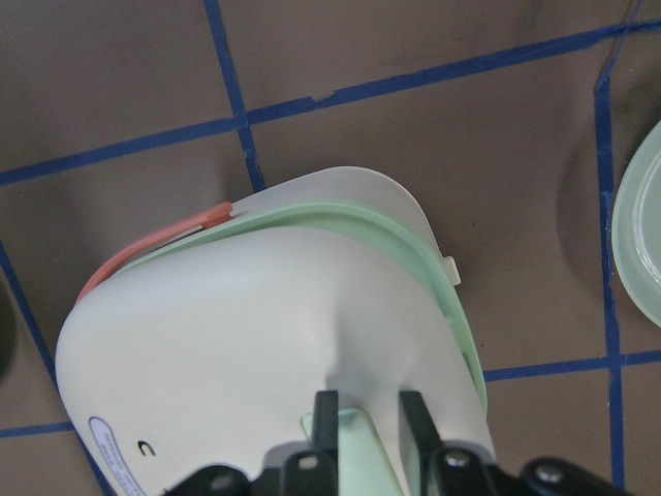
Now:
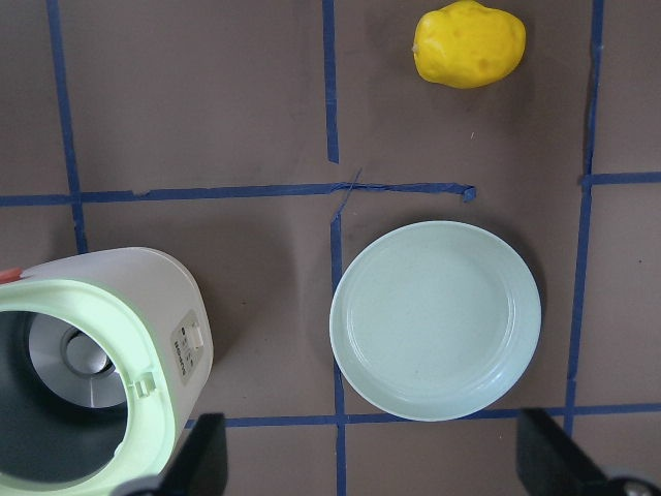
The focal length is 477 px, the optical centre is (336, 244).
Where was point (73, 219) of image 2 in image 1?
[243, 149]
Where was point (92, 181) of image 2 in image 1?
[259, 93]
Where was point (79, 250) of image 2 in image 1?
[254, 187]
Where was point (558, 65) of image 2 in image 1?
out of view
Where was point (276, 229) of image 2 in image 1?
[514, 115]
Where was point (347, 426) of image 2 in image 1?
[624, 369]
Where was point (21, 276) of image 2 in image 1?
[231, 214]
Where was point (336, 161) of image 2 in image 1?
out of view
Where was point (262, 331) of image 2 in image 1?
[502, 258]
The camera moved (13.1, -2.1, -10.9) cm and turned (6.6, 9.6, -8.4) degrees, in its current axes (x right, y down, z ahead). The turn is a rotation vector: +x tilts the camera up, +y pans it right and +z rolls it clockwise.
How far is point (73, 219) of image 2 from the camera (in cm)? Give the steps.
Match in image 1: (243, 149)
Lens distortion: small
With the camera's turn undone = (243, 149) rotated by (-6.6, -9.6, 8.4) degrees = (171, 183)
Parallax in x = 171 - 73 = 98 px
Pixels from centre = 171 - 336 = -165 px
Depth = (focal length * move right - pixels from centre * move ahead) / parallax = (477 * 13.1 - (-165) * (-10.9)) / 98 = (6248.7 - 1798.5) / 98 = 4450.2 / 98 = 45.4 cm
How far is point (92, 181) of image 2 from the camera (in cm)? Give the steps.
Match in image 1: (259, 93)
Lens distortion: small
With the camera's turn undone = (259, 93) rotated by (-6.6, -9.6, 8.4) degrees = (197, 132)
Parallax in x = 197 - 92 = 105 px
Pixels from centre = 197 - 336 = -139 px
Depth = (focal length * move right - pixels from centre * move ahead) / parallax = (477 * 13.1 - (-139) * (-10.9)) / 105 = (6248.7 - 1515.1) / 105 = 4733.6 / 105 = 45.1 cm
